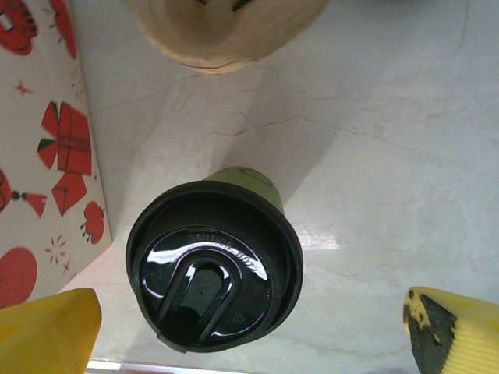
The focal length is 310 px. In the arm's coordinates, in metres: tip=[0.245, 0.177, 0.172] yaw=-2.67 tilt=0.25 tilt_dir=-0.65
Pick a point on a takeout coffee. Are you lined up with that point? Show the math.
Takeout coffee: at (214, 269)
Where the gripper would land: (260, 249)
Error right in the picture ≈ -0.020 m
Error up in the picture ≈ -0.010 m
Picture right, in the arm's axes = (cos(yaw), sin(yaw)) = (cos(-2.67), sin(-2.67)) = (-0.891, -0.454)
Picture up, in the arm's axes = (-sin(yaw), cos(yaw)) = (0.454, -0.891)
Move = error right * picture right + error up * picture up = -0.020 * (-0.891, -0.454) + (-0.010) * (0.454, -0.891) = (0.013, 0.018) m
New position = tip + move = (0.245, 0.177) + (0.013, 0.018) = (0.258, 0.195) m
Distance to move = sqrt(0.013^2 + 0.018^2) = 0.022 m
Lined up (within 0.02 m)? 0.022 >= 0.02, so no
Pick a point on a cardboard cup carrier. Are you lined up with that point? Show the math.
Cardboard cup carrier: at (227, 31)
Where the gripper would land: (260, 249)
Error right in the picture ≈ -0.020 m
Error up in the picture ≈ 0.098 m
Picture right, in the arm's axes = (cos(yaw), sin(yaw)) = (cos(-2.67), sin(-2.67)) = (-0.891, -0.454)
Picture up, in the arm's axes = (-sin(yaw), cos(yaw)) = (0.454, -0.891)
Move = error right * picture right + error up * picture up = -0.020 * (-0.891, -0.454) + 0.098 * (0.454, -0.891) = (0.062, -0.078) m
New position = tip + move = (0.245, 0.177) + (0.062, -0.078) = (0.307, 0.099) m
Distance to move = sqrt(0.062^2 + (-0.078)^2) = 0.100 m
Lined up (within 0.02 m)? 0.100 >= 0.02, so no
